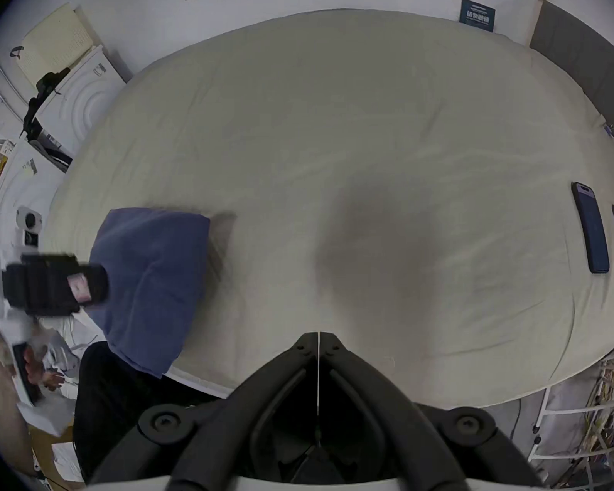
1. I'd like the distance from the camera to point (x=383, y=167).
Approximately 22.8 cm
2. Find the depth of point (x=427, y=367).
Approximately 16.3 cm
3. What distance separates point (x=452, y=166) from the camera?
Approximately 21.1 cm
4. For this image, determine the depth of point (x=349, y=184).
Approximately 23.0 cm
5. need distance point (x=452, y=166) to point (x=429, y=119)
Approximately 8.4 cm
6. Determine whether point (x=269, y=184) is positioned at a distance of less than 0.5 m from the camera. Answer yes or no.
Yes
